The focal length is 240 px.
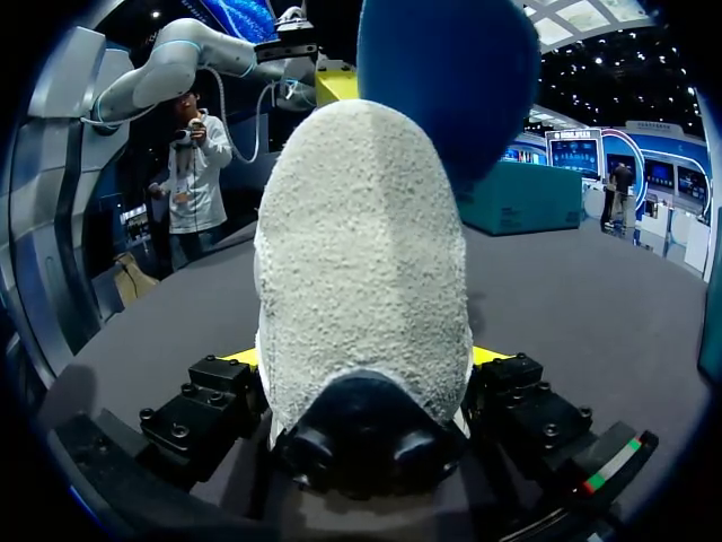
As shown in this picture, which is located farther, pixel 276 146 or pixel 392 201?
pixel 276 146

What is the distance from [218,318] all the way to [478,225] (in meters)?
0.46

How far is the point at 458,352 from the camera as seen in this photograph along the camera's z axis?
64 millimetres

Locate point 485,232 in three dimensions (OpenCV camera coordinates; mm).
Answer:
(232, -54, 424)

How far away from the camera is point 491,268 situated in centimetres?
27.0

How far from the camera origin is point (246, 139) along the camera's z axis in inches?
87.16

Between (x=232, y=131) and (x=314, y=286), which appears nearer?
(x=314, y=286)

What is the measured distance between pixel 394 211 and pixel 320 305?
0.03 meters

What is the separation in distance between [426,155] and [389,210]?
0.02 metres

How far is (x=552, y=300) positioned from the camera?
179mm

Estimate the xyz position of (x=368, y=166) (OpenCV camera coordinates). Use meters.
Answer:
(0.001, -0.026, 0.063)

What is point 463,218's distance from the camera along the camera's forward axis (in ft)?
1.66

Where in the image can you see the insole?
(446, 78)

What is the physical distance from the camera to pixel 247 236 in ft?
1.93

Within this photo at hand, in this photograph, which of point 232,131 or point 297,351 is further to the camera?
point 232,131

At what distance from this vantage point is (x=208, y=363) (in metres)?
0.07

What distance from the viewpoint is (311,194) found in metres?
0.06

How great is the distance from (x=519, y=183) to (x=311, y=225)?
441 millimetres
